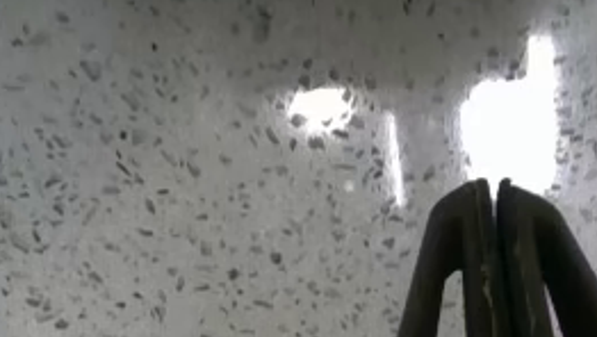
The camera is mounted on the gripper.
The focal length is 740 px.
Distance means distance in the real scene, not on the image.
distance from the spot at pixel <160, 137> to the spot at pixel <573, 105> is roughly 9.7 cm
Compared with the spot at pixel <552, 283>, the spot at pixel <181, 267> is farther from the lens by 9.2 cm.
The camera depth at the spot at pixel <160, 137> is 18.1 cm.
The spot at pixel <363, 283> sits 19.4 cm from the camera.
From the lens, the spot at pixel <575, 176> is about 17.6 cm away.
